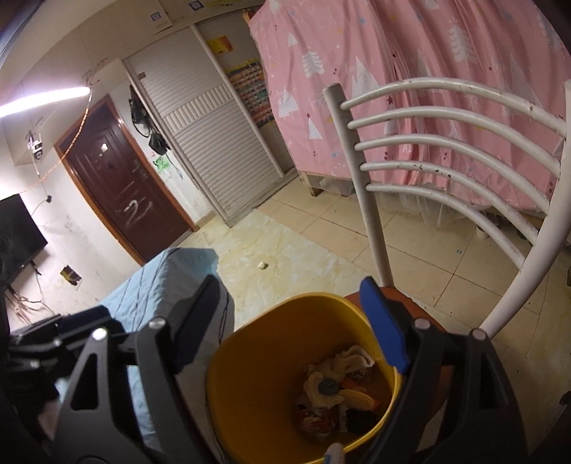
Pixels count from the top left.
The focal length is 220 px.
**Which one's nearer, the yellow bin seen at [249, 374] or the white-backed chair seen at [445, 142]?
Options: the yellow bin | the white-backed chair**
the white-backed chair

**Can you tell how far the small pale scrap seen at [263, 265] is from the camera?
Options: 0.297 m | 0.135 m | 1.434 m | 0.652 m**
1.434 m

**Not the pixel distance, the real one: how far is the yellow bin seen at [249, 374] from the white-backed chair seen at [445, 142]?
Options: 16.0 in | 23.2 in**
16.0 in

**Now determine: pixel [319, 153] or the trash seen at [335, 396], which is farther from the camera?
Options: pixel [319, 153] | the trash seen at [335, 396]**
pixel [319, 153]

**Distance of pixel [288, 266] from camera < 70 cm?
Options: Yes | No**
No

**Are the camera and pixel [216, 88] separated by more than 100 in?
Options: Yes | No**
No

